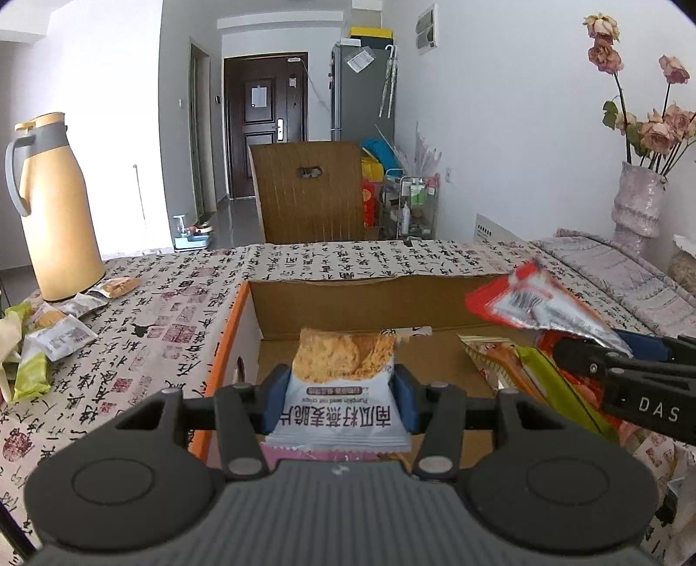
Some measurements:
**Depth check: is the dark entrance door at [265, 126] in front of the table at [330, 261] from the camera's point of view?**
no

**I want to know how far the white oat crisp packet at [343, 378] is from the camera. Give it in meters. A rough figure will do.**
0.13 m

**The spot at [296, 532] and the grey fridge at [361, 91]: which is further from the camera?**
the grey fridge at [361, 91]

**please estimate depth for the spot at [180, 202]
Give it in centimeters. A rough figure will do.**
263 cm

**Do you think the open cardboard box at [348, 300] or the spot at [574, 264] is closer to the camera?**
the open cardboard box at [348, 300]

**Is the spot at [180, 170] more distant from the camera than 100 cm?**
yes

